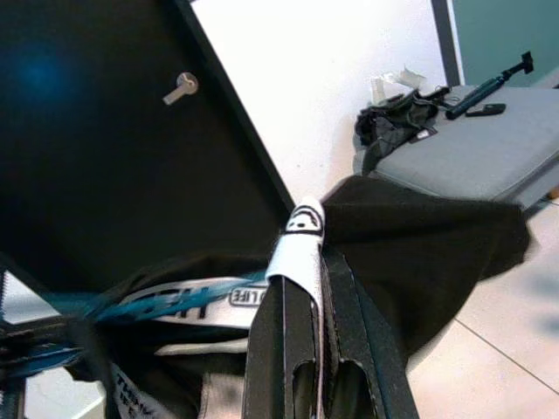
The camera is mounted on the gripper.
Of the small silver knob at pixel (182, 85) and the point at (228, 344), the shallower in depth is the point at (228, 344).
Of the point at (402, 107) and the point at (308, 288), the shallower in depth is the point at (308, 288).
Of the point at (282, 362) and the point at (355, 113), the shallower in depth is the point at (282, 362).
Of the point at (334, 251) and the point at (368, 313), the shallower in depth is the point at (368, 313).
From the point at (334, 251) to the small silver knob at pixel (182, 85) it is 108 cm.
